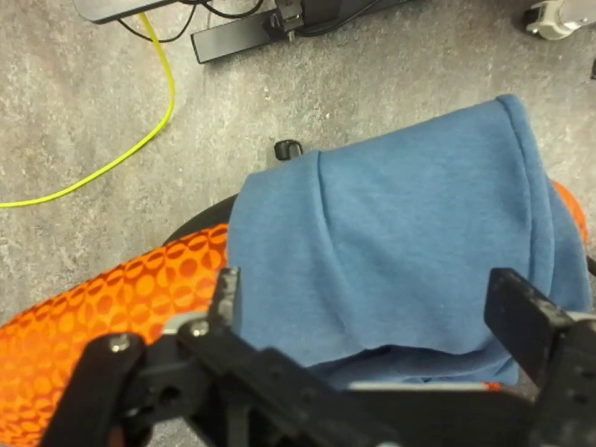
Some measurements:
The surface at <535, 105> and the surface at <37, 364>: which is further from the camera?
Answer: The surface at <535, 105>.
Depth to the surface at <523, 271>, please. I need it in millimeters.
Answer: 260 mm.
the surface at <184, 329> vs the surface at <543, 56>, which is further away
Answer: The surface at <543, 56>.
